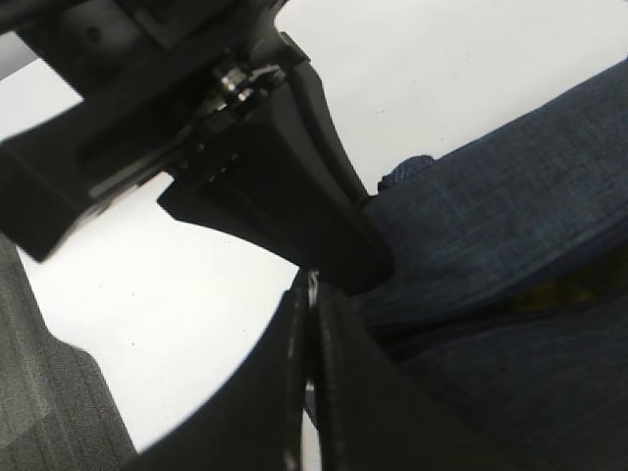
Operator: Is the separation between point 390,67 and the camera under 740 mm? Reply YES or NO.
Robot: YES
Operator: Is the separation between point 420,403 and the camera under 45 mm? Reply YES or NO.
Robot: NO
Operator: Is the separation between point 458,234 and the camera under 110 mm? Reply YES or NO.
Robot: NO
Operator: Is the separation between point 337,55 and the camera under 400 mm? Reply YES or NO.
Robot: NO
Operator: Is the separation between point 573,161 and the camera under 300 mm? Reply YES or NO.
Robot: YES
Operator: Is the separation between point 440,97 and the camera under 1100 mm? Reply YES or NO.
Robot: YES
